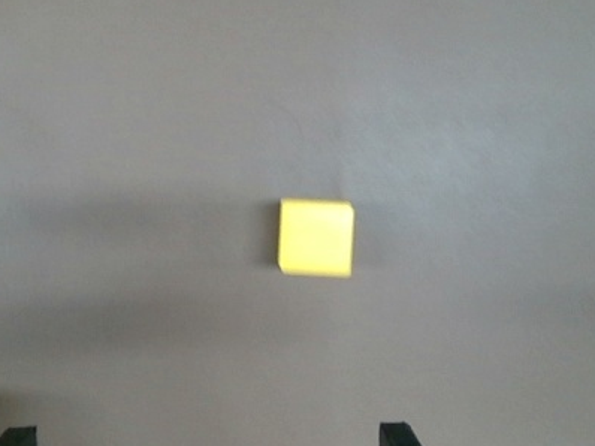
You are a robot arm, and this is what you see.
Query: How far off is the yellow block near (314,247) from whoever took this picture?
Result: ~40.3 centimeters
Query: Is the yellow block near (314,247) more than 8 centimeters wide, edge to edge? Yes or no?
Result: No
